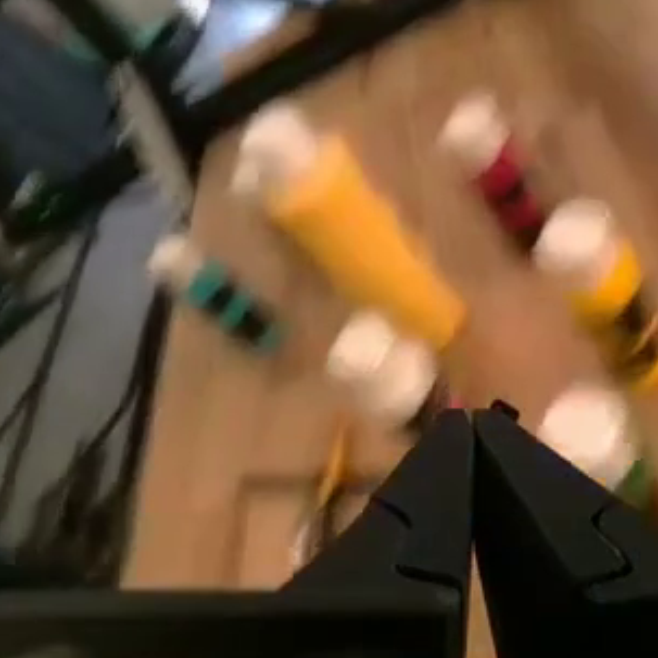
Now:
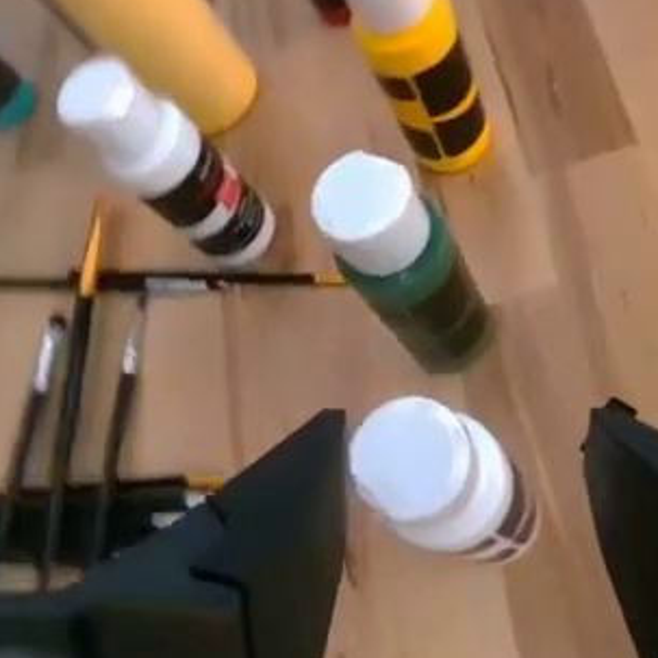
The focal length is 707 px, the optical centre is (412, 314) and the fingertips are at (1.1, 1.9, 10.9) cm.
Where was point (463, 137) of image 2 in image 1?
[649, 361]
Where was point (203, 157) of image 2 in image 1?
[436, 383]
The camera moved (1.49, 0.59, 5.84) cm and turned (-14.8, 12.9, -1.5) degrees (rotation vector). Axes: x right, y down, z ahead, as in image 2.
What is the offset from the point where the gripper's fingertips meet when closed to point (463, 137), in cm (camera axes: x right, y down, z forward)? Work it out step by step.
Match in image 1: (649, 361)
Lens distortion: small
Without the rotation = (649, 361) rotated by (14.8, -12.9, 1.5) degrees = (484, 182)
Disparity in y = 182 - 137 = 45 px
Pixels from centre = 182 - 314 = -132 px
Depth = (focal length * move down - pixels from centre * move ahead) / disparity = (707 * 0.59 - (-132) * 5.84) / 45 = (417.13 - (-770.88)) / 45 = 1188.01 / 45 = 26.4 cm
Right of the camera = (x - centre x) * depth / focal length = (463 - 412) * 26.4 / 707 = 1.9 cm
Down from the camera = (y - centre y) * depth / focal length = (137 - 314) * 26.4 / 707 = -6.6 cm
Offset = (right, down, depth) - fingertips = (1.9, -6.6, 26.4) - (1.1, 1.9, 10.9) = (0.8, -8.5, 15.5) cm
If I closed now, would that point be between the fingertips? no
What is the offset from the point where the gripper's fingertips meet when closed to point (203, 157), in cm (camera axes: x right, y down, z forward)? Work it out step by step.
Match in image 1: (436, 383)
Lens distortion: small
Without the rotation = (436, 383) rotated by (14.8, -12.9, 1.5) degrees = (274, 196)
Disparity in x = 274 - 203 = 71 px
Pixels from centre = 274 - 412 = -138 px
Depth = (focal length * move right - pixels from centre * move ahead) / disparity = (707 * 1.49 - (-138) * 5.84) / 71 = (1053.43 - (-805.92)) / 71 = 1859.35 / 71 = 26.2 cm
Right of the camera = (x - centre x) * depth / focal length = (203 - 412) * 26.2 / 707 = -7.7 cm
Down from the camera = (y - centre y) * depth / focal length = (157 - 314) * 26.2 / 707 = -5.8 cm
Offset = (right, down, depth) - fingertips = (-7.7, -5.8, 26.2) - (1.1, 1.9, 10.9) = (-8.8, -7.7, 15.3) cm
If I closed now, would that point be between the fingertips? no
